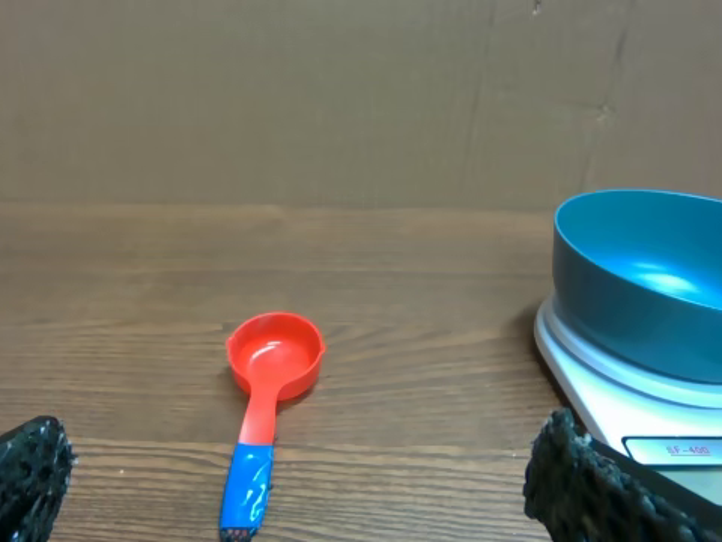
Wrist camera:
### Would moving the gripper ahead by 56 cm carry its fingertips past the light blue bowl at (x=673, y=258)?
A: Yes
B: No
A

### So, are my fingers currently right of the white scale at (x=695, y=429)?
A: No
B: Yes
A

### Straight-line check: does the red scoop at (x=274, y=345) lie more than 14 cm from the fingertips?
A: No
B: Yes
B

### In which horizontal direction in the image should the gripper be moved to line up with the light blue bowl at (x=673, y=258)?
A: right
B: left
A

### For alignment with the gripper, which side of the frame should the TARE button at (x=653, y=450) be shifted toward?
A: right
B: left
B

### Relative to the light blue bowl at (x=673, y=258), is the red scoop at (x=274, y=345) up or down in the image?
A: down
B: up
A

